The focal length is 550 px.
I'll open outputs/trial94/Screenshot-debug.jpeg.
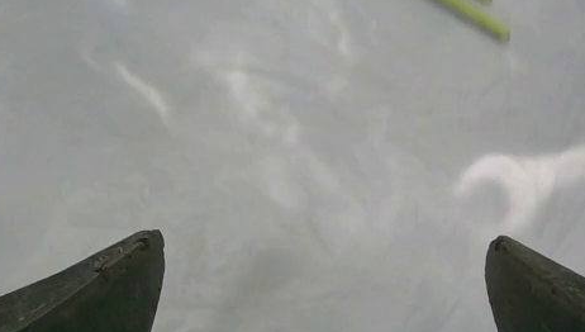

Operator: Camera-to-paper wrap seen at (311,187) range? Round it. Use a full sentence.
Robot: From the lens, the paper wrap seen at (311,187) is about 0.33m away.
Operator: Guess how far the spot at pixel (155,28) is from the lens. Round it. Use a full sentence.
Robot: The image puts the spot at pixel (155,28) at a depth of 0.34m.
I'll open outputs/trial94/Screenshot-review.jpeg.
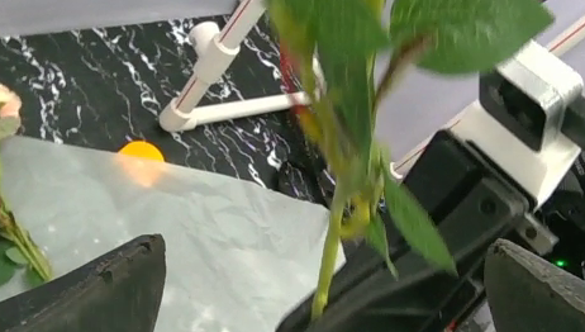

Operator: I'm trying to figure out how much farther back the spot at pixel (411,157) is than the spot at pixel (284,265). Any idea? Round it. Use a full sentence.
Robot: From the viewpoint, the spot at pixel (411,157) is farther than the spot at pixel (284,265) by approximately 0.19m.
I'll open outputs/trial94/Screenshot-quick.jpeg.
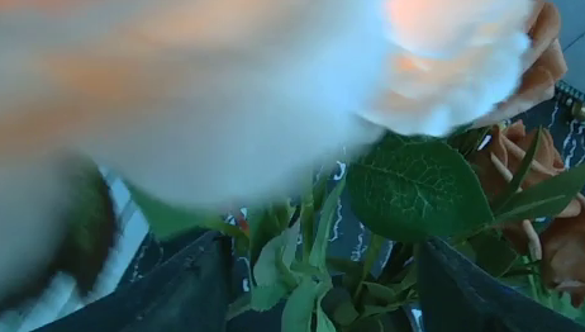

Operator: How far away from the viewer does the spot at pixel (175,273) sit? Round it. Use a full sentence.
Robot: Looking through the camera, the spot at pixel (175,273) is about 0.11m away.
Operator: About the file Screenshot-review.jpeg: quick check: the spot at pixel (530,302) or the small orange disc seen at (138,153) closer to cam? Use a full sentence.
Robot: Out of the spot at pixel (530,302) and the small orange disc seen at (138,153), closest to the camera is the spot at pixel (530,302).
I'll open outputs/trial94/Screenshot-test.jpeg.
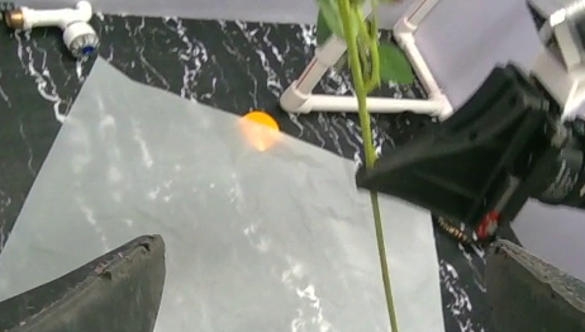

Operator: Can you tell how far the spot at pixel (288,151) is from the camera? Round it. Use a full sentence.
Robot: The image puts the spot at pixel (288,151) at a depth of 0.81m.
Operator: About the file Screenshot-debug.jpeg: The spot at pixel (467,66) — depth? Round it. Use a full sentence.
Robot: Seen from the camera, the spot at pixel (467,66) lies at a depth of 0.32m.
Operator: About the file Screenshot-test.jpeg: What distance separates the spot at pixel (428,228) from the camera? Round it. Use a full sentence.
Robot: The distance between the lens and the spot at pixel (428,228) is 0.88m.
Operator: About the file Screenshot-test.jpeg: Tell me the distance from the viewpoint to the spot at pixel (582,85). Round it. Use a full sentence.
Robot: The spot at pixel (582,85) has a depth from the camera of 0.31m.
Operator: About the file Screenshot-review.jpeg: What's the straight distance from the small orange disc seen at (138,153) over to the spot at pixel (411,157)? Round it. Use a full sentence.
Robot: The distance from the small orange disc seen at (138,153) to the spot at pixel (411,157) is 0.48m.
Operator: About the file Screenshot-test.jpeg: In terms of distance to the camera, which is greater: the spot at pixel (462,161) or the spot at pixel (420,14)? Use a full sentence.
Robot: Of the spot at pixel (462,161) and the spot at pixel (420,14), the one sitting further away is the spot at pixel (420,14).
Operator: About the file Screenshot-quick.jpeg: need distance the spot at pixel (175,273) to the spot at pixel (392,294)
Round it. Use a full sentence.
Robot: The spot at pixel (175,273) and the spot at pixel (392,294) sit about 0.17m from each other.
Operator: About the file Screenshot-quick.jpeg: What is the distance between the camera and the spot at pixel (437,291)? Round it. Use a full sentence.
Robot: From the lens, the spot at pixel (437,291) is about 0.13m away.
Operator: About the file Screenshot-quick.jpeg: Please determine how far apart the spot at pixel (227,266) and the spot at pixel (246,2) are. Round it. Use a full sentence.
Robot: Going straight from the spot at pixel (227,266) to the spot at pixel (246,2) covers 0.07m.
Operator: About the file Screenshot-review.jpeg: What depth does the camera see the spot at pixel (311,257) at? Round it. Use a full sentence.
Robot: The spot at pixel (311,257) has a depth from the camera of 0.81m.
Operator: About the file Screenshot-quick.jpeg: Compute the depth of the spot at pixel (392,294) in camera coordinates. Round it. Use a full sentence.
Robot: The camera sees the spot at pixel (392,294) at a depth of 0.26m.
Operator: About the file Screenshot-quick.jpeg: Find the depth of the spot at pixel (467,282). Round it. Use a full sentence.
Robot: In camera coordinates, the spot at pixel (467,282) has a depth of 0.10m.
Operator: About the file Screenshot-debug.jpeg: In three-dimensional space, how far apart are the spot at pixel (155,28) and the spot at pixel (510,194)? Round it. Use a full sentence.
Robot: The spot at pixel (155,28) and the spot at pixel (510,194) are 0.24m apart.
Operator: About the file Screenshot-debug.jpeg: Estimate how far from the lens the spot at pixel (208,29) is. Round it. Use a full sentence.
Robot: From where the picture was taken, the spot at pixel (208,29) is about 0.34m away.
